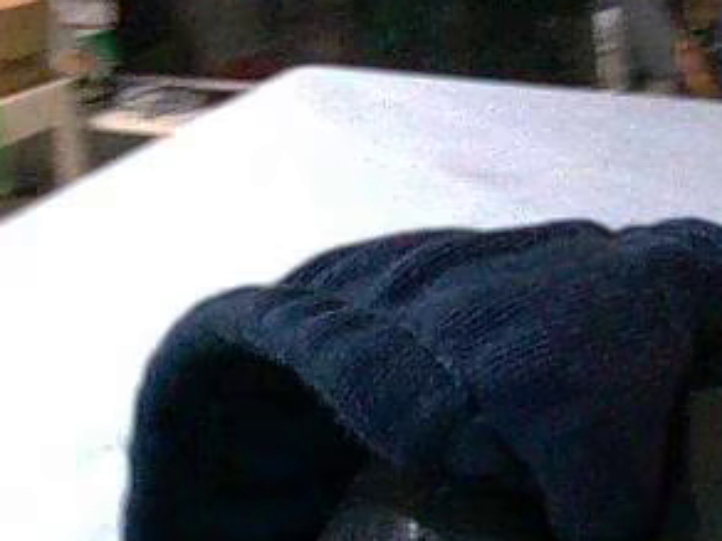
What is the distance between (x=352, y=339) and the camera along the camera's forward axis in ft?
0.222

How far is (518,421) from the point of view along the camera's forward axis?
61mm

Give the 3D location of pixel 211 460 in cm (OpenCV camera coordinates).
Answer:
(-1.2, 1.6, 8.4)

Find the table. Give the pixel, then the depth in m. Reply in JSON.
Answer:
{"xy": [55, 478], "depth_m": 0.350}

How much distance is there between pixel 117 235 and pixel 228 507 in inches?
19.69

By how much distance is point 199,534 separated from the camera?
87 millimetres

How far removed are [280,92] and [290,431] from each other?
849 millimetres

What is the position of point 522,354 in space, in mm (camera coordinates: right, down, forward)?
(10, 5, 62)

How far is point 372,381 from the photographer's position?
0.212ft

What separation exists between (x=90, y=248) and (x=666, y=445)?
515 millimetres

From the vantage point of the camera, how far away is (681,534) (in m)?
0.060

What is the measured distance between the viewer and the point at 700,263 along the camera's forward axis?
78 millimetres

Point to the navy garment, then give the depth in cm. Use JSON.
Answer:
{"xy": [451, 352], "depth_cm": 6.4}

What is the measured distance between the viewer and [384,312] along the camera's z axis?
7.0cm

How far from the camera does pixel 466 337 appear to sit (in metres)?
0.064
